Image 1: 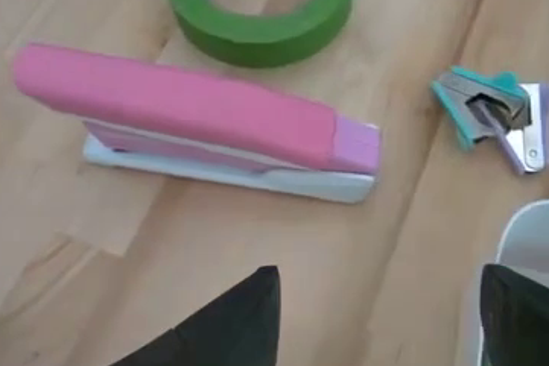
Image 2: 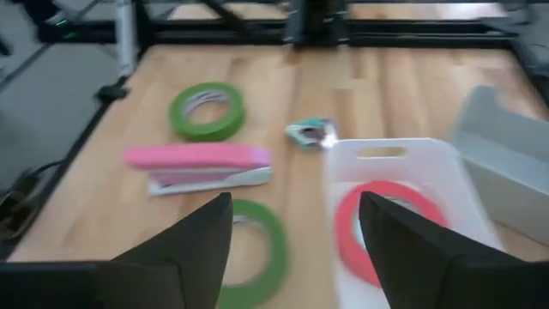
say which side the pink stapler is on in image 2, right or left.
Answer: left
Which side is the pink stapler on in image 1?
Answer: left
